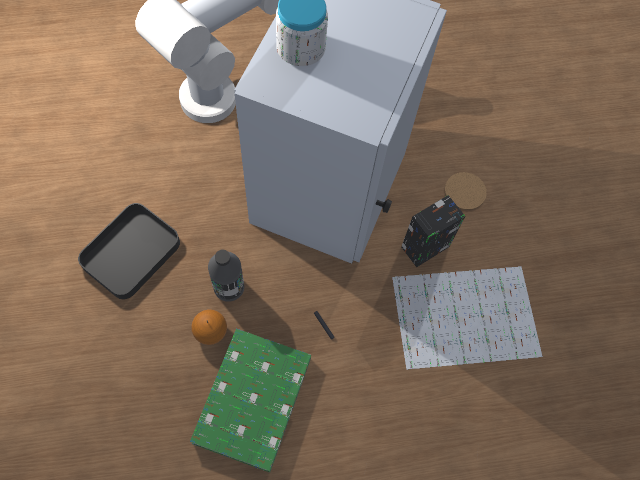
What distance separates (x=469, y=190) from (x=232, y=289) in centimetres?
61.2

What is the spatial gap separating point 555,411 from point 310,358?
1.713ft

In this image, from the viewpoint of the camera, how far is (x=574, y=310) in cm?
156.8

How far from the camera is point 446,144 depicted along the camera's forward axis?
173.0cm

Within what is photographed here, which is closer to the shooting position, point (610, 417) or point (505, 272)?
point (610, 417)

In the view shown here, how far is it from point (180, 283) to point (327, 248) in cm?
33.2

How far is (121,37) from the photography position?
1820 mm

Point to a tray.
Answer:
(129, 250)

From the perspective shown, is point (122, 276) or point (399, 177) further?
point (399, 177)

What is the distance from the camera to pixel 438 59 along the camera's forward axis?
183.5 cm

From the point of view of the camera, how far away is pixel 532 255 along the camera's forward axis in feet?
5.310

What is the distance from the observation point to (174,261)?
157.5 centimetres

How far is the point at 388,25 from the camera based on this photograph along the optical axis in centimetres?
123.9

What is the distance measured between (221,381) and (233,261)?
24.6 centimetres

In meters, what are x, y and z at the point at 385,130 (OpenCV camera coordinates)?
(0.106, -0.178, 1.151)

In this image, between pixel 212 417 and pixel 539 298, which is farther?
pixel 539 298

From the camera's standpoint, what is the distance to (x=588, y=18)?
1913 mm

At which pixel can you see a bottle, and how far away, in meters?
[226,275], 1.424 meters

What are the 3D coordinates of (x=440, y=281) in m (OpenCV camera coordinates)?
(0.269, 0.093, 1.583)
